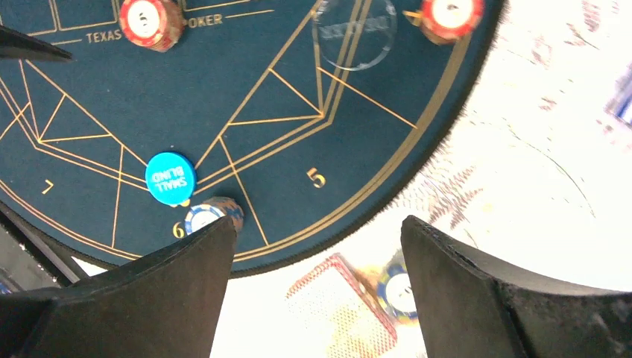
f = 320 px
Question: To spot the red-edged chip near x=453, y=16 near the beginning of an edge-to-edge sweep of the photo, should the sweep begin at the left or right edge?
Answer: right

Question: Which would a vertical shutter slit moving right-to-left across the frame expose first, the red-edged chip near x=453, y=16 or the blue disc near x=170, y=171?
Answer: the red-edged chip

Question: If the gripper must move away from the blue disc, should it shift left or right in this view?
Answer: right

